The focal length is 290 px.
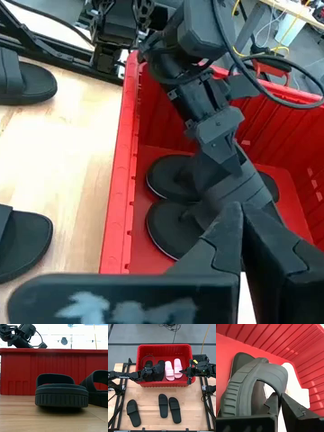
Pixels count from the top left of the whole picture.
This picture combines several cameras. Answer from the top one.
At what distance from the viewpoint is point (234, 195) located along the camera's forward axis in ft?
1.240

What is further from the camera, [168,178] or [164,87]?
[168,178]

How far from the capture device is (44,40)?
0.688 meters

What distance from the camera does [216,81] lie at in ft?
1.213

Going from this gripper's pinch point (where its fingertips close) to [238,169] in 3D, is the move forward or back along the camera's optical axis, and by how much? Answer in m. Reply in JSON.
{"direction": "forward", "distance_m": 0.264}

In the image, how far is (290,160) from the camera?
2.111 feet

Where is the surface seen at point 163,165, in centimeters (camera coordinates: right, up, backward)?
(0.5, -0.6, -56.3)

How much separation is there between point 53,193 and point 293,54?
3844mm

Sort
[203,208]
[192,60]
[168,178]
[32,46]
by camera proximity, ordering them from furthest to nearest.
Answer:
[32,46], [168,178], [203,208], [192,60]

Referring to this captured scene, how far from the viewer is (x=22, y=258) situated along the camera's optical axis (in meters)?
0.398

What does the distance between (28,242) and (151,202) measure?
19.7cm

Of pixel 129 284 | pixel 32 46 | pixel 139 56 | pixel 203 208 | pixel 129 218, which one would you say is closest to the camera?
pixel 129 284

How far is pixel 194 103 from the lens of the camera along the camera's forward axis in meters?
0.358

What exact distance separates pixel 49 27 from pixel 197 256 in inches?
32.07

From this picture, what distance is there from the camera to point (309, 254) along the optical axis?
0.199 feet

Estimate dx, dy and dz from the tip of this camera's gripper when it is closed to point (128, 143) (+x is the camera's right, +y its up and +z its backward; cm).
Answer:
(-6.5, 4.0, -23.5)

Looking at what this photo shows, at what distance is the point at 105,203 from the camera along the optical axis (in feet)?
1.681

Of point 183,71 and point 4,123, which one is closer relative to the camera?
point 183,71

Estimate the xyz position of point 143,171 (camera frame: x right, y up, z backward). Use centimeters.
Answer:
(-3.2, -1.8, -56.8)

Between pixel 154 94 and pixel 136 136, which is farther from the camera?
pixel 154 94

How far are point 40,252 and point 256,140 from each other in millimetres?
442

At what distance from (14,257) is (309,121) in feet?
1.791

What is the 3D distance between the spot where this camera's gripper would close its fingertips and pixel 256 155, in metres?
0.565

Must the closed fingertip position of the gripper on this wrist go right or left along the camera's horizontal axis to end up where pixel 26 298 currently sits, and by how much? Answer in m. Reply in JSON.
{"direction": "left", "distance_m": 0.045}

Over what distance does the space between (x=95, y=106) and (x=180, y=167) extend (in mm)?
230

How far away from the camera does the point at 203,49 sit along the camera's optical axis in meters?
0.297

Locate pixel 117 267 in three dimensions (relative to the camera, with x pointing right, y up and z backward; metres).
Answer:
(-0.036, -0.088, -0.250)
